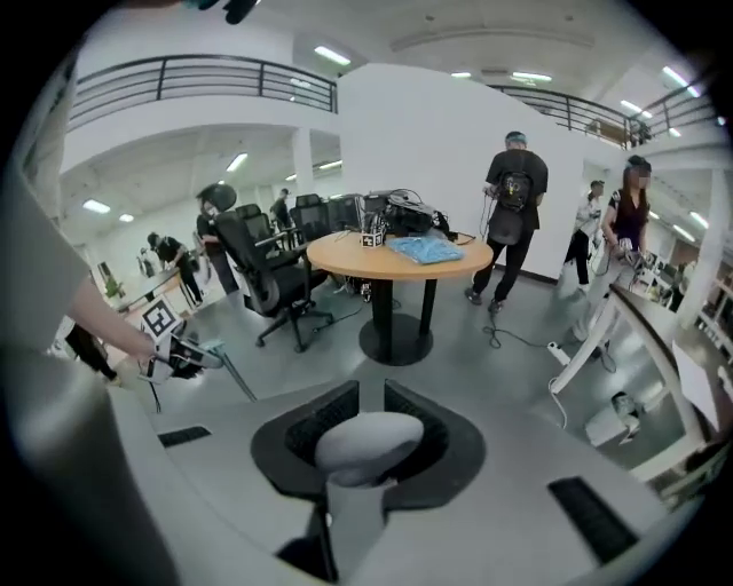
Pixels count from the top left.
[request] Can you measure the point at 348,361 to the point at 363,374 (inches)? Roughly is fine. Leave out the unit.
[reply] 6
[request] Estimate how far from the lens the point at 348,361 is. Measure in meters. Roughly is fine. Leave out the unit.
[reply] 1.17
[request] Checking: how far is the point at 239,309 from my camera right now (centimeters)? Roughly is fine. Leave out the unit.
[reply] 183
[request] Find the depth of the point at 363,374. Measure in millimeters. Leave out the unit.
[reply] 1065
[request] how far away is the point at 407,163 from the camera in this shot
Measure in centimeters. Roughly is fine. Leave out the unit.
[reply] 252
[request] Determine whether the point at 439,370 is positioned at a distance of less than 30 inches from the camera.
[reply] nope
